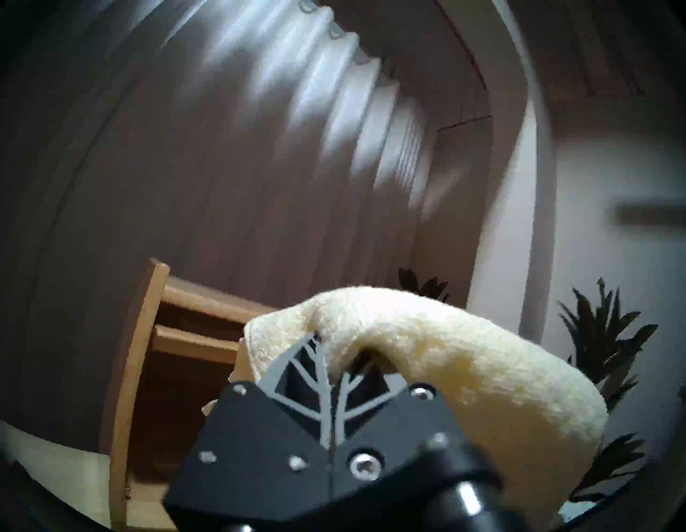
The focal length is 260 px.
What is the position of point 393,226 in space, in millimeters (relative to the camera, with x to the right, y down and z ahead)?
(388, -269, 1847)

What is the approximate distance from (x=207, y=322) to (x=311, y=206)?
1.180 m

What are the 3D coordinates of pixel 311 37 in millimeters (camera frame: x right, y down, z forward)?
(-163, -1347, 1363)

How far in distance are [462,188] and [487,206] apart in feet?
3.483

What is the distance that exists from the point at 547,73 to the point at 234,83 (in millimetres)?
2462

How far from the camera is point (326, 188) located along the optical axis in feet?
4.722

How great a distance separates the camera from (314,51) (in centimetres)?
139.8

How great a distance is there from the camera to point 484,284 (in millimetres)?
1032

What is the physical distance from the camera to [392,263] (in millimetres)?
1840

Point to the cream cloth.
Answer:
(463, 356)

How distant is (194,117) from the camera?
989mm

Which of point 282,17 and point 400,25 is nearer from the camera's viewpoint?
point 282,17

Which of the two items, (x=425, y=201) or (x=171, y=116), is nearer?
(x=171, y=116)

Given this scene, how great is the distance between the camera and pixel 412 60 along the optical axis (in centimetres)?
203.6

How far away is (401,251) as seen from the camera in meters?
1.940

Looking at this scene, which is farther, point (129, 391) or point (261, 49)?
point (261, 49)

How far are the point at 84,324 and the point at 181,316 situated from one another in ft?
2.842

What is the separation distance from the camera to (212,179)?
1.052 meters
